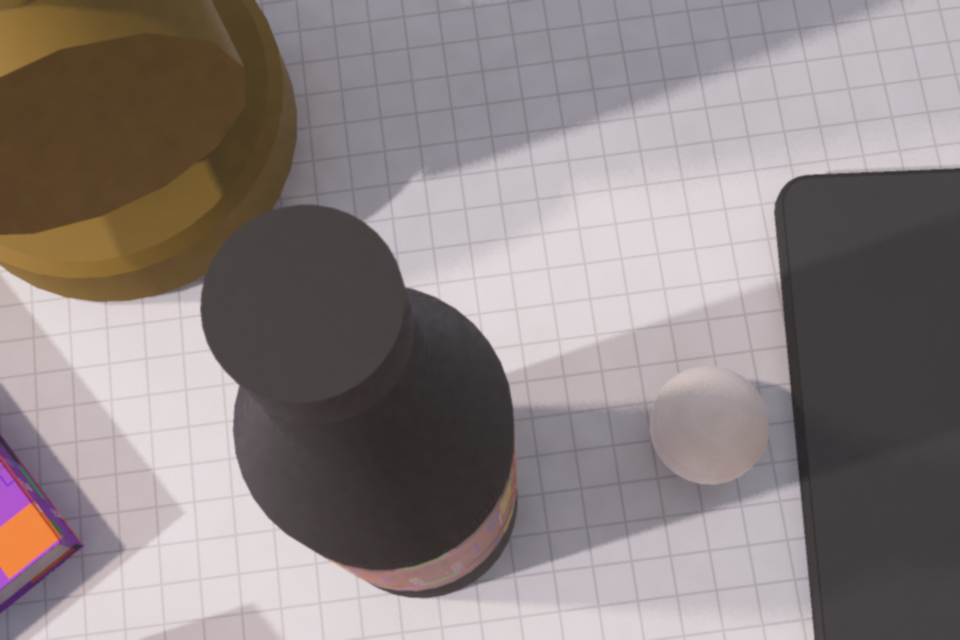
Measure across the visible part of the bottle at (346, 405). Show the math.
Actual size ≈ 5.8 cm
Endpoints: (233, 435), (501, 365)
Size in pixels = √((501 - 233)² + (435 - 365)²) = 277 px
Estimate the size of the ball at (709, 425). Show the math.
Actual size ≈ 3.4 cm
Endpoints: (650, 425), (768, 425)
Size in pixels = 768 - 650 = 118 px
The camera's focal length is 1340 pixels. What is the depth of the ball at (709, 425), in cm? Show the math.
Depth = focal length × actual size / size in pixels = 1340 × 3.4 / 118 = 38.6 cm
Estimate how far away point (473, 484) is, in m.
0.271
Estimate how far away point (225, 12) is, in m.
0.425
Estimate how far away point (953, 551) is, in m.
0.401
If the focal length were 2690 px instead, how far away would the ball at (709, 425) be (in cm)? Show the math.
Depth = focal length × actual size / size in pixels = 2690 × 3.4 / 118 = 77.5 cm
